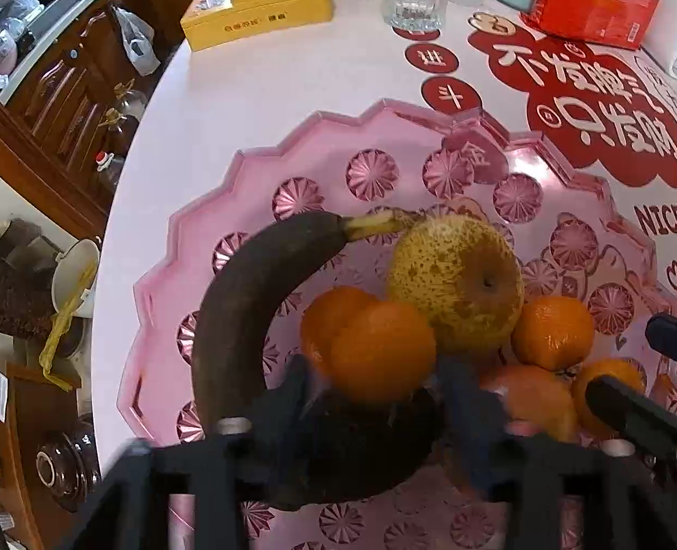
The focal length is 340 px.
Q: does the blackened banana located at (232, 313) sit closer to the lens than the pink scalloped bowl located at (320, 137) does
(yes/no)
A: Yes
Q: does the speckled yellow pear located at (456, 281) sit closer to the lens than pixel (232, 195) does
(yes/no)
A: Yes
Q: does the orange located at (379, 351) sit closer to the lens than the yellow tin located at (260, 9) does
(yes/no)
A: Yes
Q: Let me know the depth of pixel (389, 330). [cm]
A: About 11.7 cm.
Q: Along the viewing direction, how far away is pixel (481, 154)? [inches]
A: Maybe 6.6 in.
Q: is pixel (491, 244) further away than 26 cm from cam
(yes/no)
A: No
